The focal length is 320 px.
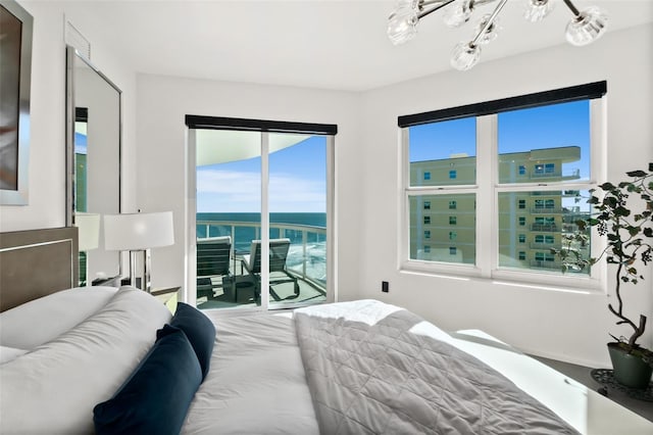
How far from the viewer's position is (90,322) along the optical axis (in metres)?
1.10

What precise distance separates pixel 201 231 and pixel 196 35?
1808 mm

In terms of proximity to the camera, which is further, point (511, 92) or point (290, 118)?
point (290, 118)

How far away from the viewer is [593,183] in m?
2.64

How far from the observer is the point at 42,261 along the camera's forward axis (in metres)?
1.44

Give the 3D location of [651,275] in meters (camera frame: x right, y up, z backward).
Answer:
(2.40, -0.43, -2.35)

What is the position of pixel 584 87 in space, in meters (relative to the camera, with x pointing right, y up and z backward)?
(2.07, 1.04, -2.55)

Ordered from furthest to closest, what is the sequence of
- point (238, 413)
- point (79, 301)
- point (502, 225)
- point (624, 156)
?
point (502, 225), point (624, 156), point (79, 301), point (238, 413)

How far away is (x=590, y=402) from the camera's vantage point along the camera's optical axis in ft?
4.06

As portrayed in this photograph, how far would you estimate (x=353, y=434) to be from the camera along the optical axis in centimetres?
99

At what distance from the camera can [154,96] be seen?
3062mm

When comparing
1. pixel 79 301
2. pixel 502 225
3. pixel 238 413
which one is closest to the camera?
pixel 238 413

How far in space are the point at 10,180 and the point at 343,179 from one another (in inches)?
107

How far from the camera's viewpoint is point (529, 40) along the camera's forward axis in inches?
101

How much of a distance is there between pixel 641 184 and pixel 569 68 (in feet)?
3.58

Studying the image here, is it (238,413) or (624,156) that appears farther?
(624,156)

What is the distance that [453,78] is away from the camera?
3.08 m

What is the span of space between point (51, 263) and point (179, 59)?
6.69 ft

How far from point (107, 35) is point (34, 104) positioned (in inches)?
46.8

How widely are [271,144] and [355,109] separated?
1.02m

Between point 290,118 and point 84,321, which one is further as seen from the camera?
point 290,118

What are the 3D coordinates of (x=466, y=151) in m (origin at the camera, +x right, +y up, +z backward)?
(1.40, 0.66, -3.17)

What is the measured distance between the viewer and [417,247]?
3.45m
